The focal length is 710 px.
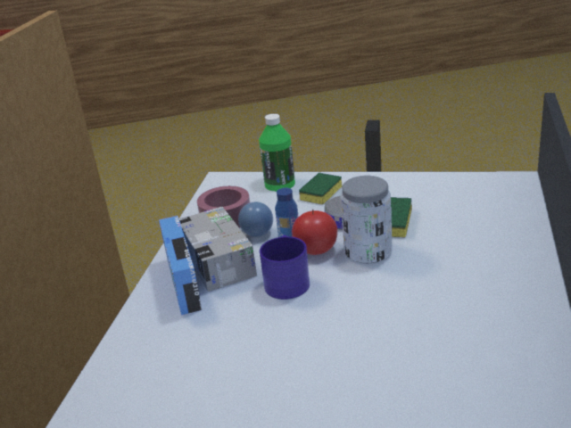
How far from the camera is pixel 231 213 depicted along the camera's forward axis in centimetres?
138.6

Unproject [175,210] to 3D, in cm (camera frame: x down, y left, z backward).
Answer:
(-1.3, 45.0, -288.3)

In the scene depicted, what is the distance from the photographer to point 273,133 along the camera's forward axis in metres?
1.476

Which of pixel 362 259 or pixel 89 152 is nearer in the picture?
pixel 362 259

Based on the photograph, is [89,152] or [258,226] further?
[89,152]

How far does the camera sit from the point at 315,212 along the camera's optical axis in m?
1.276

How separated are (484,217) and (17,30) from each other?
988mm

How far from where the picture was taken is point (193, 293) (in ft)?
3.813

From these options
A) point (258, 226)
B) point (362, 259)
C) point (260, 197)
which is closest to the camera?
point (362, 259)

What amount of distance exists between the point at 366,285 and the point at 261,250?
18.7 cm

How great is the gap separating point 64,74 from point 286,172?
544mm

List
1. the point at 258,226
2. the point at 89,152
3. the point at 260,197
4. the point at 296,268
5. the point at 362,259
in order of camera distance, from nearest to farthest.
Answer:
the point at 296,268 → the point at 362,259 → the point at 258,226 → the point at 260,197 → the point at 89,152

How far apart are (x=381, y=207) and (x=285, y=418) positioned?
0.413 metres

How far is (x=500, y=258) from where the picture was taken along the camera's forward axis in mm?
1229

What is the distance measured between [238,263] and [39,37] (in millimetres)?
672

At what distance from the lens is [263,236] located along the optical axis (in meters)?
1.371

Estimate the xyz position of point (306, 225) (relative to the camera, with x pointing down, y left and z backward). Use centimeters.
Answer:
(2.0, -3.7, -125.6)

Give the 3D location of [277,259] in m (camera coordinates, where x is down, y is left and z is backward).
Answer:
(0.079, 0.013, -1.234)

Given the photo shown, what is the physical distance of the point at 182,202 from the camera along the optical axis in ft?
9.639

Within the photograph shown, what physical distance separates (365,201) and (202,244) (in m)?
0.296

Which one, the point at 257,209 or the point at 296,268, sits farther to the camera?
the point at 257,209

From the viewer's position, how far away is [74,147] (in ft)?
5.293

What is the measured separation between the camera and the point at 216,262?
120.8 cm
